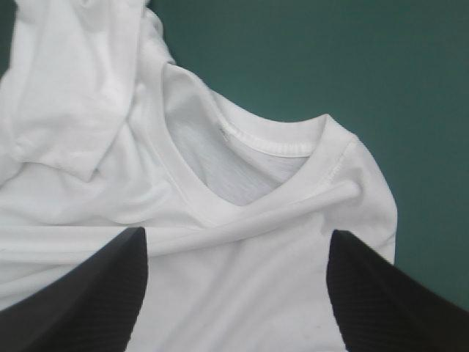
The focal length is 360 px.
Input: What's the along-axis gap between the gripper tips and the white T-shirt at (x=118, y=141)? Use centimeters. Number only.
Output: 18.4
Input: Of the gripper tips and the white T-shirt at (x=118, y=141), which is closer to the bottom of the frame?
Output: the gripper tips
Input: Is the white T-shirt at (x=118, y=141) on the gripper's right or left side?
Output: left
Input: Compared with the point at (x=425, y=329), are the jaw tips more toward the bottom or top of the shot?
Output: top
